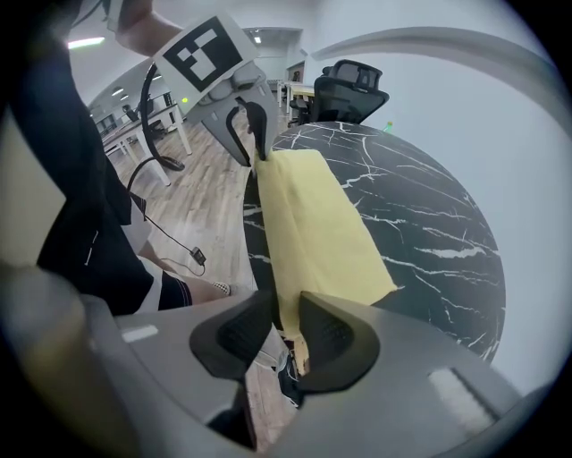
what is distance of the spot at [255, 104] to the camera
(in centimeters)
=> 13.5 cm
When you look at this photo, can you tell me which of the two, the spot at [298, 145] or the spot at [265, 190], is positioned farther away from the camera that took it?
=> the spot at [298, 145]
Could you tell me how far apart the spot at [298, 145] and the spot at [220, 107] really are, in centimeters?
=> 18.8 cm
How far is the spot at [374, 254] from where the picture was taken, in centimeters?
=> 13.8 cm
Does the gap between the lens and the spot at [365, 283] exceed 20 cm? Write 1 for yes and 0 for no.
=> 0
